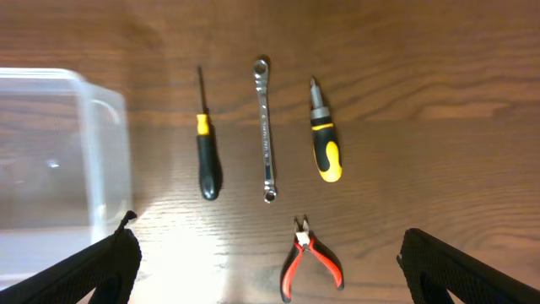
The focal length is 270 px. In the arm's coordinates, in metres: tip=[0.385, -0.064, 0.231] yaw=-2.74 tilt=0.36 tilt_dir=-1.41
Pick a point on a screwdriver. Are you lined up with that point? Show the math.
Screwdriver: pixel (326, 153)
Where the gripper would land: (250, 164)
Error right in the image ≈ 0.084 m
Error up in the image ≈ 0.016 m
Image right, in the arm's axes = (cos(yaw), sin(yaw)) = (cos(-2.74), sin(-2.74)) = (-0.920, -0.391)
Image up, in the arm's axes = (-sin(yaw), cos(yaw)) = (0.391, -0.920)
Move = error right · image right + error up · image up = 0.084 · (-0.920, -0.391) + 0.016 · (0.391, -0.920) = (-0.071, -0.048) m
Goal = tip + move = (0.385, -0.064) + (-0.071, -0.048) = (0.314, -0.112) m
Length of the move = √((-0.071)² + (-0.048)²) = 0.086 m
Lined up (within 0.02 m)? 0.086 ≥ 0.02, so no
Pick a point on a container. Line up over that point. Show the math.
Container: pixel (66, 187)
Where the gripper would land: (250, 164)
Error right in the image ≈ -0.216 m
Error up in the image ≈ -0.026 m
Image right, in the arm's axes = (cos(yaw), sin(yaw)) = (cos(-2.74), sin(-2.74)) = (-0.920, -0.391)
Image up, in the arm's axes = (-sin(yaw), cos(yaw)) = (0.391, -0.920)
Move = error right · image right + error up · image up = -0.216 · (-0.920, -0.391) + (-0.026) · (0.391, -0.920) = (0.189, 0.108) m
Goal = tip + move = (0.385, -0.064) + (0.189, 0.108) = (0.574, 0.044) m
Length of the move = √(0.189² + 0.108²) = 0.218 m
Lined up to begin with (within 0.02 m)? 0.218 ≥ 0.02, so no
